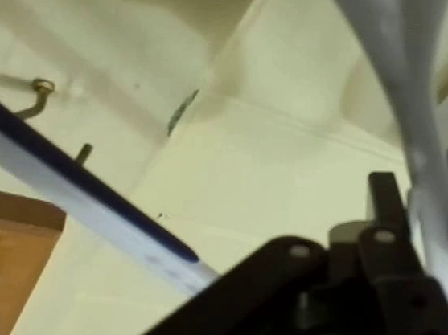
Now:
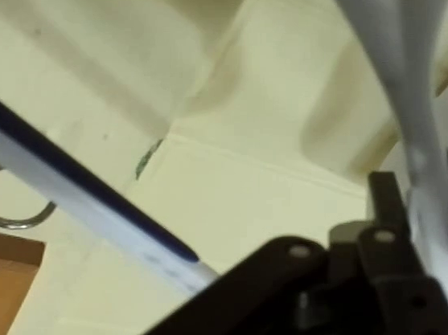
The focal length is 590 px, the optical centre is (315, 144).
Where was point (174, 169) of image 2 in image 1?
[205, 128]
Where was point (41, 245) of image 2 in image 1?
[62, 210]
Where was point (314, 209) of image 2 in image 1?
[352, 174]
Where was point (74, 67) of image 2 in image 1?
[106, 4]
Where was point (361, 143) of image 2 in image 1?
hidden
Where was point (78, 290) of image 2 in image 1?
[97, 262]
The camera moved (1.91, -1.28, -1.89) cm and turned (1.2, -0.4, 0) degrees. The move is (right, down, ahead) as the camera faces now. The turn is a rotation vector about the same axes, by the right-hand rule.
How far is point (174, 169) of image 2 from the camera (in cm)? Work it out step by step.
In image 1: (205, 128)
Lens distortion: small
Corrected for the turn = (205, 128) rotated by (-1.2, 0.4, 0) degrees = (209, 140)
Shift in x = 209 - 174 = 35 px
Pixels from centre = 209 - 315 = -106 px
Depth = (focal length * move right - pixels from centre * move ahead) / shift = (590 * 1.91 - (-106) * (-1.89)) / 35 = (1126.9 - 200.34) / 35 = 926.56 / 35 = 26.5 cm
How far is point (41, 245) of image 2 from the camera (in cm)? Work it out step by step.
In image 1: (62, 210)
Lens distortion: small
Corrected for the turn = (62, 210) rotated by (-1.2, 0.4, 0) degrees = (66, 222)
Shift in x = 66 - 41 = 25 px
Pixels from centre = 66 - 315 = -249 px
Depth = (focal length * move right - pixels from centre * move ahead) / shift = (590 * 1.91 - (-249) * (-1.89)) / 25 = (1126.9 - 470.61) / 25 = 656.29 / 25 = 26.3 cm
